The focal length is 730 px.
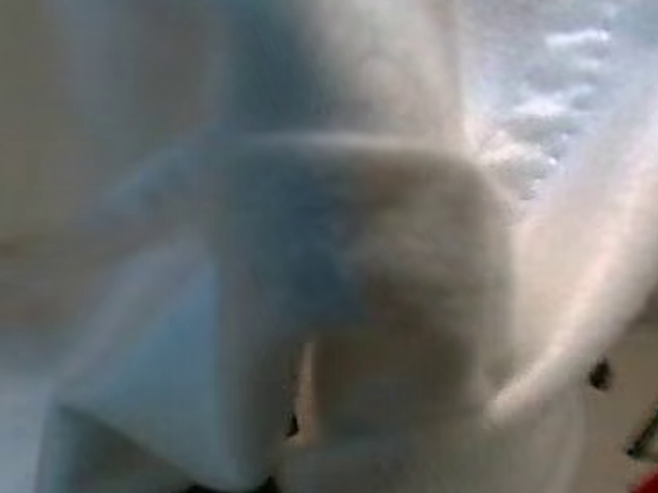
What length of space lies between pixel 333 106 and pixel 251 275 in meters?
0.016

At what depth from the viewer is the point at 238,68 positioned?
6.4 centimetres

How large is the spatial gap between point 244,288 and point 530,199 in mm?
30

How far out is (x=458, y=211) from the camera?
0.213 feet

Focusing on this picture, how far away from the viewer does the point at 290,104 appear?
0.063m

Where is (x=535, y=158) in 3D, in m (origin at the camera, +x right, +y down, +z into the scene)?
(0.021, -0.009, 0.077)

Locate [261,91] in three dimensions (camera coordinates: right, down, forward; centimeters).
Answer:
(-0.6, -1.3, 6.4)

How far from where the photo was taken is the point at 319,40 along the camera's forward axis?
6.3 centimetres

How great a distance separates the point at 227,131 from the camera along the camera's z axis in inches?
2.57

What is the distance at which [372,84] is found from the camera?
64 mm

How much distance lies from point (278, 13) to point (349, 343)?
2.9 cm

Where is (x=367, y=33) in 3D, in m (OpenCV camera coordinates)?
(0.003, -0.018, 0.065)

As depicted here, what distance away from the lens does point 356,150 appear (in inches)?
2.45

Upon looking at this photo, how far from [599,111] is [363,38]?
27mm

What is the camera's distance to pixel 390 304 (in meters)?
0.062

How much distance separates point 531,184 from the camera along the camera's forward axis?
7.5cm
